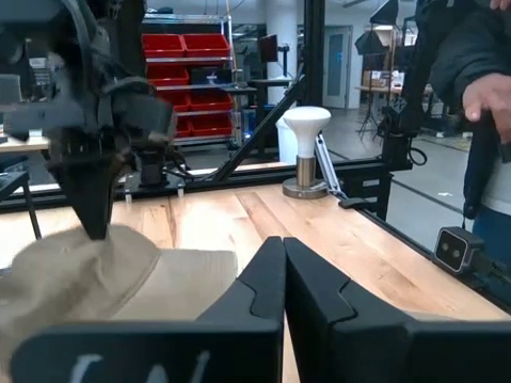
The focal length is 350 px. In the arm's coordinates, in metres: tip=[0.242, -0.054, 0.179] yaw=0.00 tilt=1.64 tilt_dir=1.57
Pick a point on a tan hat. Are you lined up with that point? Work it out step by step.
Tan hat: at (78, 278)
Where the gripper would land if lowered straight down: below the image
Error right in the image ≈ -0.151 m
Error up in the image ≈ 0.144 m
Image right, in the arm's axes = (cos(yaw), sin(yaw)) = (cos(0.00), sin(0.00)) = (1.000, 0.000)
Image up, in the arm's axes = (-sin(yaw), cos(yaw)) = (0.000, 1.000)
Move = error right * image right + error up * image up = -0.151 * (1.000, 0.000) + 0.144 * (0.000, 1.000) = (-0.151, 0.144) m
Target = tip + move = (0.242, -0.054) + (-0.151, 0.144) = (0.091, 0.090) m
Distance to move = sqrt((-0.151)^2 + 0.144^2) = 0.209 m
Lined up (within 0.02 m)? 0.209 >= 0.02, so no
